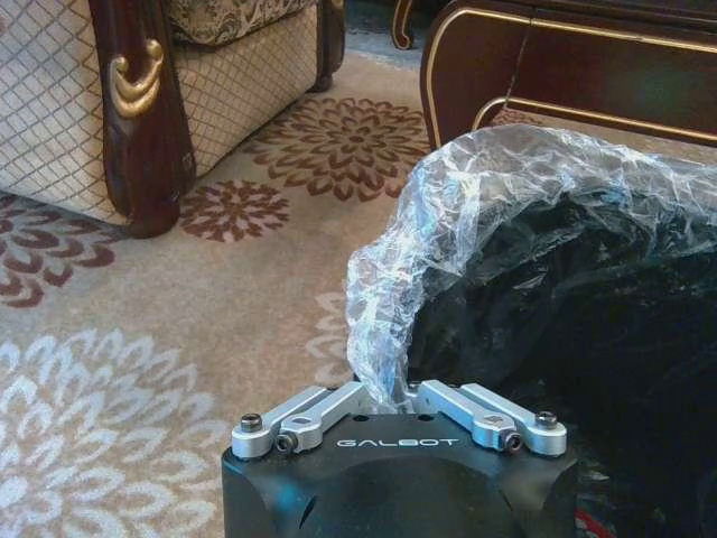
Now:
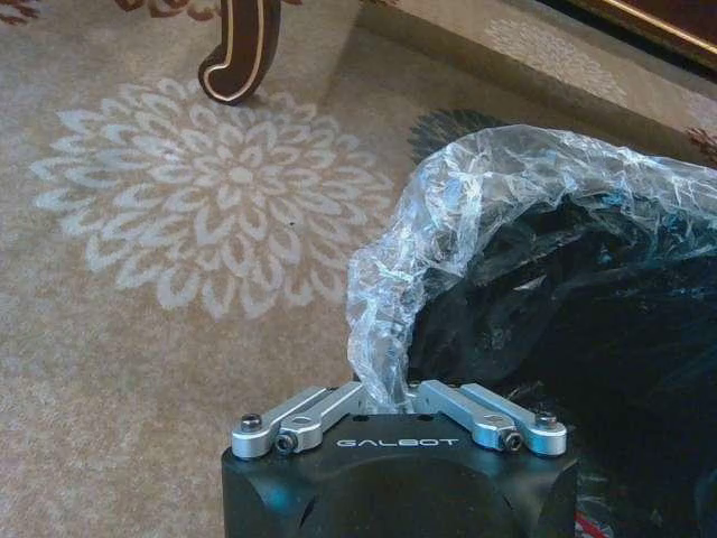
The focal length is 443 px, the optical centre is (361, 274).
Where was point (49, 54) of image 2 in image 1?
[301, 248]
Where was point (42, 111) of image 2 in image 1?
[304, 297]
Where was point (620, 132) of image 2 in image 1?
out of view
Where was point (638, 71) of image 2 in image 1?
out of view
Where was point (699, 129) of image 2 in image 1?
out of view
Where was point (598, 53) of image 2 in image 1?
out of view
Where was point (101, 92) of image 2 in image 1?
[340, 274]
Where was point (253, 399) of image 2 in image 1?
out of view
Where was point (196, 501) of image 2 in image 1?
out of view
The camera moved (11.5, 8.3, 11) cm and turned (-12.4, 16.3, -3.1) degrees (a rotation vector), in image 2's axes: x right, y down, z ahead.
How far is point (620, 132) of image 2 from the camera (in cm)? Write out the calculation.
Match in image 1: out of view, so can't triangulate
Estimated depth ~ 112.6 cm
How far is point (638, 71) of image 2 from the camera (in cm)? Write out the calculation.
Match in image 1: out of view, so can't triangulate
Estimated depth ~ 149.1 cm
